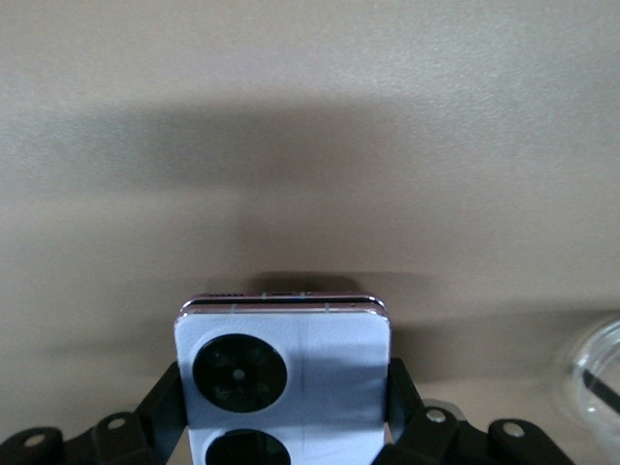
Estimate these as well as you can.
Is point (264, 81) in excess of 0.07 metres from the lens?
Yes.
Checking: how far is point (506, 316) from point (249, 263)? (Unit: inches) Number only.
4.1
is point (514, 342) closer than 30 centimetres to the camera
Yes.
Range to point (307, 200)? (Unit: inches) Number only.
5.5
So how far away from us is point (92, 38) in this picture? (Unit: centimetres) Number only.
13.0
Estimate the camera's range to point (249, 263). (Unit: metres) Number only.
0.150
